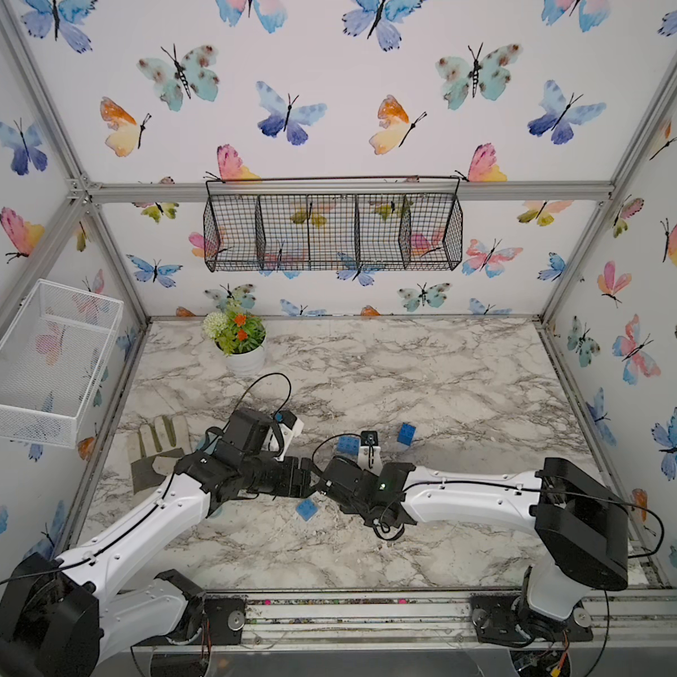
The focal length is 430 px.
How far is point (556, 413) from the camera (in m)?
1.03
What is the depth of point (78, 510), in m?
0.93
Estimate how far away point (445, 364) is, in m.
1.13
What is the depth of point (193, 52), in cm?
76.8
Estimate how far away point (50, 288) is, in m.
0.76
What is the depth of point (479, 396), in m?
1.07
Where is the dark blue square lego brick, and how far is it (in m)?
(408, 432), 0.956 m
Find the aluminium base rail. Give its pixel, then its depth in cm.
(655, 620), 76.3 cm
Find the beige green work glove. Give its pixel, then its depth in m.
(161, 444), 0.968 m
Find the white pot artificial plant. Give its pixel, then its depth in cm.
(241, 339), 99.0 cm
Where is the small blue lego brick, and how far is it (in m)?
(307, 508), 0.871 m
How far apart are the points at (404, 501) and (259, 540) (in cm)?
39.8
